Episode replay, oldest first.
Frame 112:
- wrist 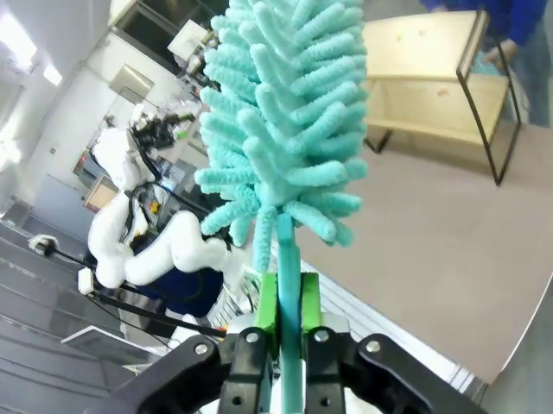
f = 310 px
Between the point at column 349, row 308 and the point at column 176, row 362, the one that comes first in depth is the point at column 176, row 362.
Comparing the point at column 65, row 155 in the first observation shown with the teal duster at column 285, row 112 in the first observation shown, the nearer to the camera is the teal duster at column 285, row 112 in the first observation shown.
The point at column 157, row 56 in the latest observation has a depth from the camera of five hundred thirty-six centimetres.
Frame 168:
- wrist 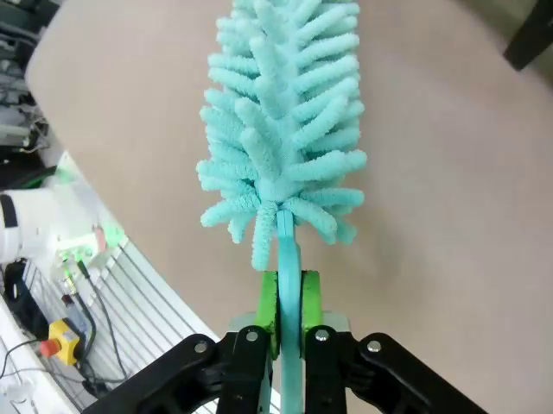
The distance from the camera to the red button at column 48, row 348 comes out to forty-nine centimetres.
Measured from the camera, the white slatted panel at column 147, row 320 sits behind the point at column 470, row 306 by twenty-six centimetres.
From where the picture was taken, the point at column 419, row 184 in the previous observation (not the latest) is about seventy-six centimetres away.
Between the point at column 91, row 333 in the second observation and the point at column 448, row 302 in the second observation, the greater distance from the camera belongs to the point at column 91, row 333 in the second observation.
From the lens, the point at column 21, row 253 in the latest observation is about thirty-seven centimetres away.
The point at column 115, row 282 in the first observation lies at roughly one hundred five centimetres from the camera.
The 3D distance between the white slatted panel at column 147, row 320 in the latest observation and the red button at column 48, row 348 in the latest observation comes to twenty-seven centimetres.
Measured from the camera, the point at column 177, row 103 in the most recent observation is thirty centimetres away.
